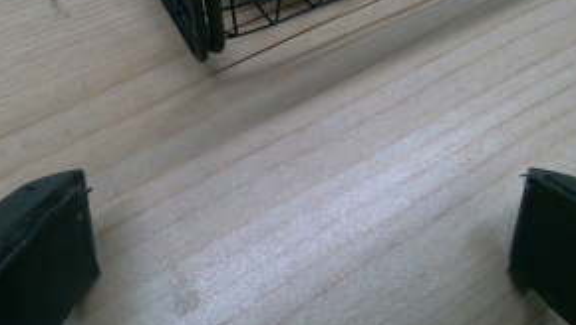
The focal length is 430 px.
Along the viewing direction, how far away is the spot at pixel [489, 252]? around 10.3 centimeters
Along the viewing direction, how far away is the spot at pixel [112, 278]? around 9.5 centimeters
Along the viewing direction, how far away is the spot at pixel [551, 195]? around 7.9 centimeters
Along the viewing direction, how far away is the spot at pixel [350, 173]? around 11.0 centimeters
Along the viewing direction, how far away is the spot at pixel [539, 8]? around 13.9 centimeters
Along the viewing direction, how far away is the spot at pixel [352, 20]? around 13.3 centimeters
